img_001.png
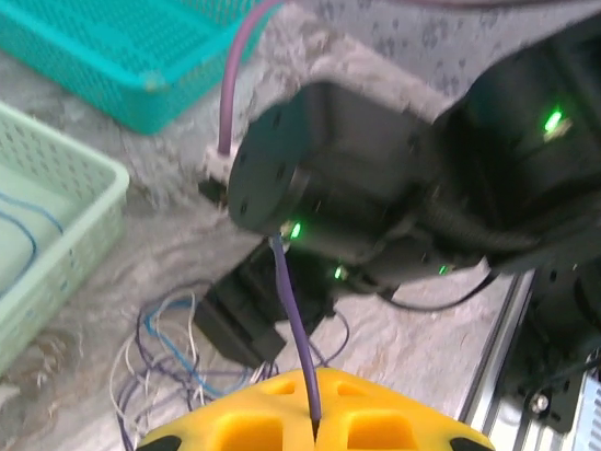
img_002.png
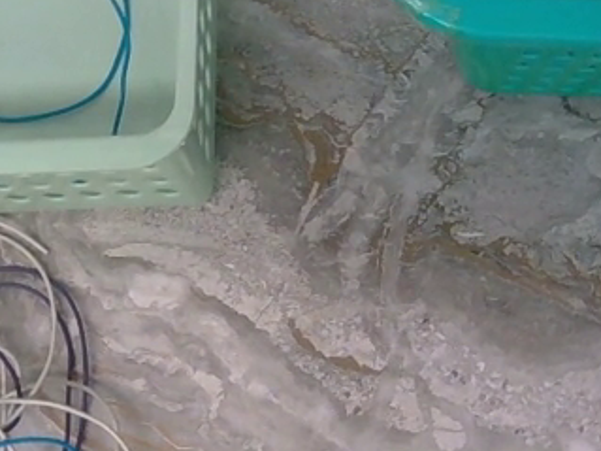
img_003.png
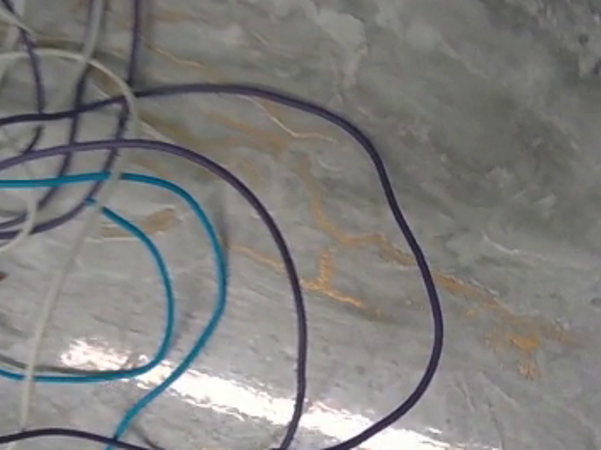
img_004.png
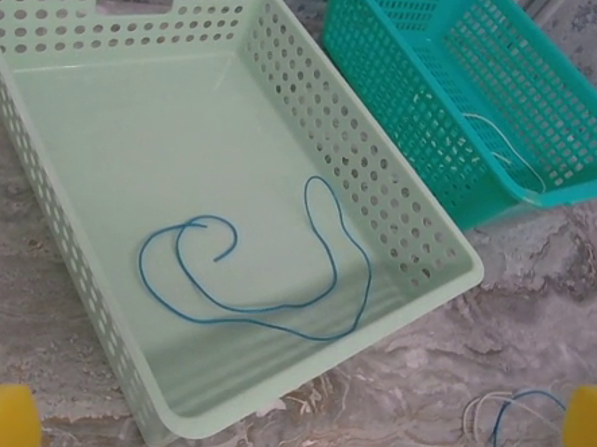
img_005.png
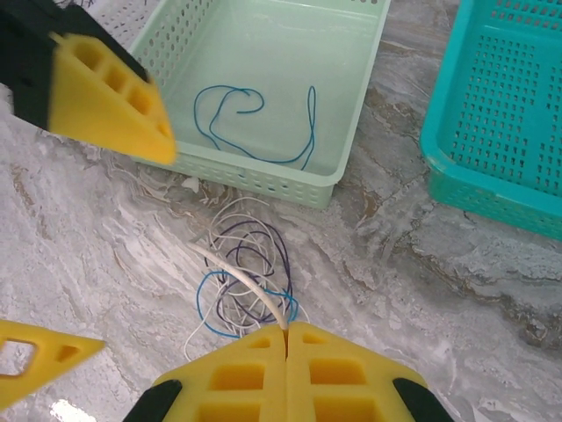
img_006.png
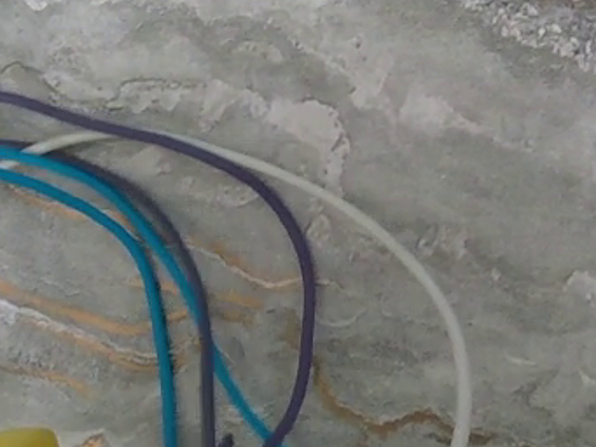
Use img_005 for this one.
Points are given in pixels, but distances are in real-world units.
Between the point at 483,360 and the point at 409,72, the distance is 33.9 cm.
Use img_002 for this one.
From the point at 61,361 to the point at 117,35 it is 14.1 cm.
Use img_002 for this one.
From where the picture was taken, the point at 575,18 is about 19.5 cm away.
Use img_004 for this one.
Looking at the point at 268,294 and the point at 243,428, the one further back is the point at 268,294.
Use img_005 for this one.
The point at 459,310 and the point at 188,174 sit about 30.9 cm from each other.
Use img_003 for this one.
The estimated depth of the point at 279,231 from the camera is 17.0 cm.
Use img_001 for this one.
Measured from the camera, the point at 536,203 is 15.6 cm away.
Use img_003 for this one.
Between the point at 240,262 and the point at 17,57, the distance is 8.5 cm.
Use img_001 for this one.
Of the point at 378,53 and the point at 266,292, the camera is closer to the point at 266,292.
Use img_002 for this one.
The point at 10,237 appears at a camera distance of 30.3 cm.
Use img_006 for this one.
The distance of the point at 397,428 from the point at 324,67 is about 6.0 cm.
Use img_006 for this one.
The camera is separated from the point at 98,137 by 11.8 cm.
